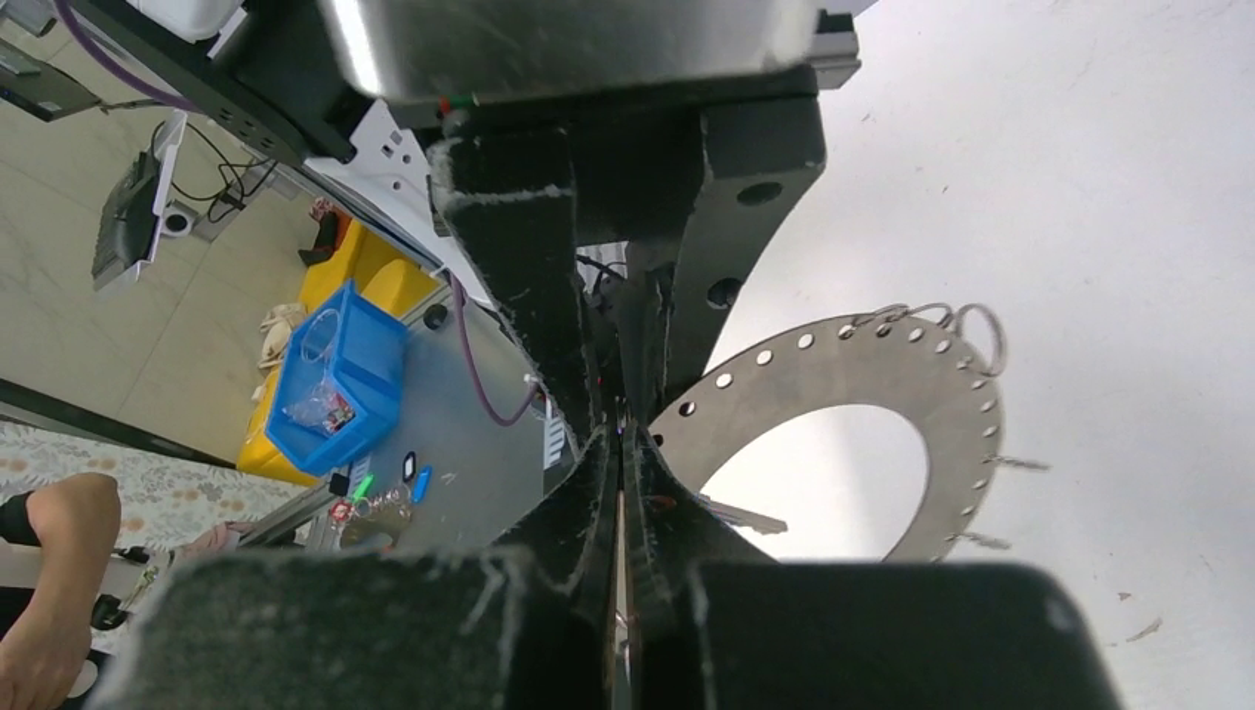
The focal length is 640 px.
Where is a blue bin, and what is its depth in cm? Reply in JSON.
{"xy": [347, 343], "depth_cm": 86.7}
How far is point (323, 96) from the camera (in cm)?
37.6
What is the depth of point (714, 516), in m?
0.09
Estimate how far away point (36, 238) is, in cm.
227.9
